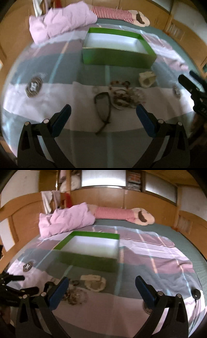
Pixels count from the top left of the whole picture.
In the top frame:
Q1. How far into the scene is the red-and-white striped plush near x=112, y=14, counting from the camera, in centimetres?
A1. Approx. 68 centimetres.

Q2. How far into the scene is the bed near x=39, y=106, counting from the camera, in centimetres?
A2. Approx. 17 centimetres.

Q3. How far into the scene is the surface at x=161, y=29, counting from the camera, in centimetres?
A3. Approx. 101 centimetres.

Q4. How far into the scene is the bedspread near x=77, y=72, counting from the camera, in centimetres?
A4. Approx. 25 centimetres.

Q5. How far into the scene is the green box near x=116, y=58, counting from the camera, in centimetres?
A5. Approx. 25 centimetres.

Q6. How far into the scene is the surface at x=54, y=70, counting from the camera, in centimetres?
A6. Approx. 25 centimetres.

